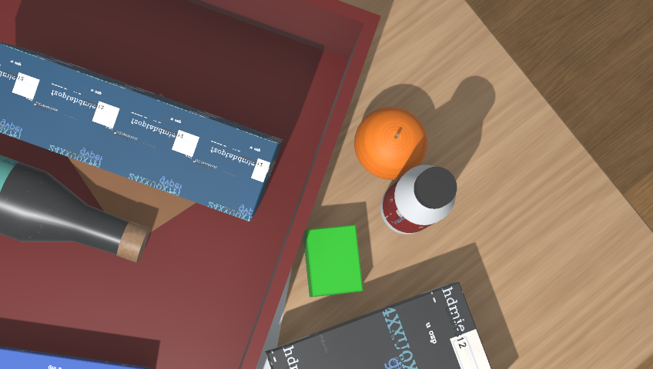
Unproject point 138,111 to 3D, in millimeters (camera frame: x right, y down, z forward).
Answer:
(-132, -51, 788)

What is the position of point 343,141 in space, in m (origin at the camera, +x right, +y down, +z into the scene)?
(0.015, -0.037, 0.966)

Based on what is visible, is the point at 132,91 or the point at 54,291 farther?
the point at 54,291

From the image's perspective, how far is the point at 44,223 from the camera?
0.882m

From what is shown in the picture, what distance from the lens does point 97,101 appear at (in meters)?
0.788

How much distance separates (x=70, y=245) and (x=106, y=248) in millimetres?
51

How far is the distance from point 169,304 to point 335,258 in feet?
0.477

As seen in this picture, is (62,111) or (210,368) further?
(210,368)

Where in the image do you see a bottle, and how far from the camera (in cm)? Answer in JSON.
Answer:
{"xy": [419, 199], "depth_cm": 82.4}

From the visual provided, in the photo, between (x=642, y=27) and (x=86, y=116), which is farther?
(x=642, y=27)

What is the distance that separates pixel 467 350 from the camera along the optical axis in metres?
0.884

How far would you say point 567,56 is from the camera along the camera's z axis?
1.959 metres

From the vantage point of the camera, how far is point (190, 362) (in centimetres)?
92.8

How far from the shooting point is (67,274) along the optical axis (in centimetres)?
92.9

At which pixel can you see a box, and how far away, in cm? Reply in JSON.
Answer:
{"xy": [134, 132], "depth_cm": 78.9}

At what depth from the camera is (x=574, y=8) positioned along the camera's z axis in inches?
77.62

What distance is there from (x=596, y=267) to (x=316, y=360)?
0.268 metres

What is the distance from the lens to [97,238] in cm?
89.2

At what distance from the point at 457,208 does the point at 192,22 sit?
279 millimetres
